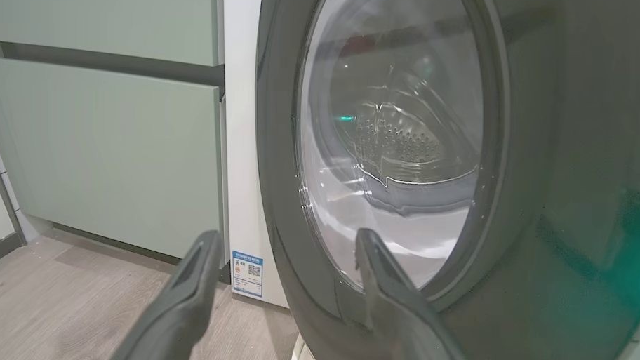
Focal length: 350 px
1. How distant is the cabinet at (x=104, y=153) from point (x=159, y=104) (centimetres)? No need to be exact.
19 cm
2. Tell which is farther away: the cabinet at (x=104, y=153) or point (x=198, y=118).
The cabinet at (x=104, y=153)
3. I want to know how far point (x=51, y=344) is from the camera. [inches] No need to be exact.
24 in
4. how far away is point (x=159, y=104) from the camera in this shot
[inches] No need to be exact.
23 in
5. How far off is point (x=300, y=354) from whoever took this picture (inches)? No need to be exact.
19 in
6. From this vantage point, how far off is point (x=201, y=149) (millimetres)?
598 mm
